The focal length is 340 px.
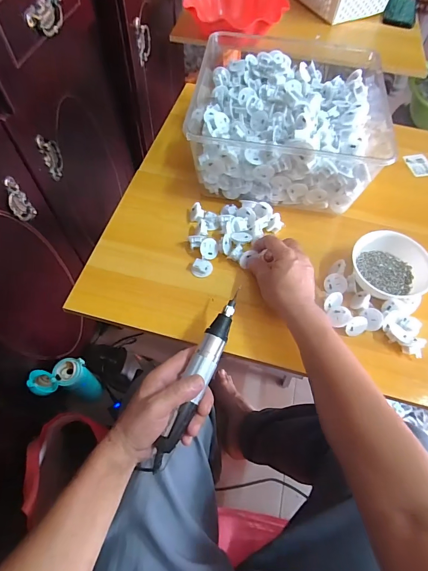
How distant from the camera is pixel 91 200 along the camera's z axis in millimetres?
778

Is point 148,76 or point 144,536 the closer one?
point 144,536

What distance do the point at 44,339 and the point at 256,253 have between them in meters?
0.50

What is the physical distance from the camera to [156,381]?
15.82 inches

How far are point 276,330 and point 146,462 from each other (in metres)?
0.24

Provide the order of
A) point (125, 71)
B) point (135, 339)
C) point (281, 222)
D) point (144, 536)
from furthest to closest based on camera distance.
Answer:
point (135, 339), point (125, 71), point (281, 222), point (144, 536)

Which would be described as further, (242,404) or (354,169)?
(242,404)

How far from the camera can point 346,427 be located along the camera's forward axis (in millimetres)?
348

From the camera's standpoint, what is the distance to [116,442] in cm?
36.7

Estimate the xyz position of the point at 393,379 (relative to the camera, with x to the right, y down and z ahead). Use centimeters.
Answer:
(25.2, 13.2, 47.7)

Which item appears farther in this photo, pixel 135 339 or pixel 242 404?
pixel 135 339

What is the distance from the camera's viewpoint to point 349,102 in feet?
1.89

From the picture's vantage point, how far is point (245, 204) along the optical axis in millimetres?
579

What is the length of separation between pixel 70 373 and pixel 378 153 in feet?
2.44

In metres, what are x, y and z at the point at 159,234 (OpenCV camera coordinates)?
(-0.091, -0.084, 0.564)

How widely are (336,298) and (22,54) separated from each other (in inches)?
21.98

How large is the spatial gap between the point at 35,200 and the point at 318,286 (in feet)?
1.63

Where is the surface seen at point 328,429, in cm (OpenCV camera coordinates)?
(12.4, 15.5, 36.7)

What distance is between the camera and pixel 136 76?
2.452 ft

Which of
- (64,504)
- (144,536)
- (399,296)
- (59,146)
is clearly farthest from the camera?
(59,146)

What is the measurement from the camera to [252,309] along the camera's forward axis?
0.51 m

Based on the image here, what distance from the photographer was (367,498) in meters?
0.31

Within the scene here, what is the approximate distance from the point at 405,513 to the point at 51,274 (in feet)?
2.19
